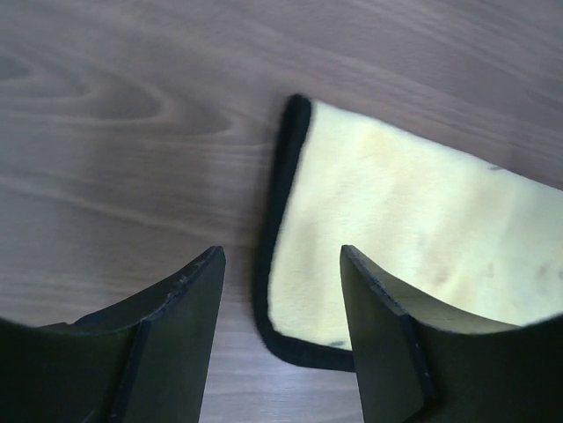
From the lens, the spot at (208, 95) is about 17.7 centimetres away.
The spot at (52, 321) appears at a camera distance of 15.7 centimetres.
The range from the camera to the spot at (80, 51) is 15.8 centimetres.
